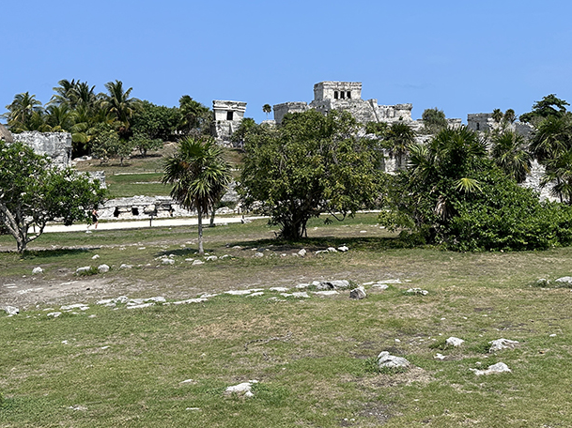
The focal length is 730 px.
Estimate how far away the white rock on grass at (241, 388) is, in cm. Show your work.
Opposite edges: (223, 393), (258, 381)
Physical span ~ 39.0 cm
Span in pixels = sqrt((258 - 223)**2 + (393 - 381)**2) = 37 px
Depth = focal length * physical span / span in pixels = 730 * 39.0 / 37 = 769.5 cm
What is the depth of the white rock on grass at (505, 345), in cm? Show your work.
Opposite edges: (488, 348), (519, 342)
Physical span ~ 40.1 cm
Span in pixels = sqrt((519 - 488)**2 + (348 - 342)**2) = 32 px
Depth = focal length * physical span / span in pixels = 730 * 40.1 / 32 = 914.8 cm
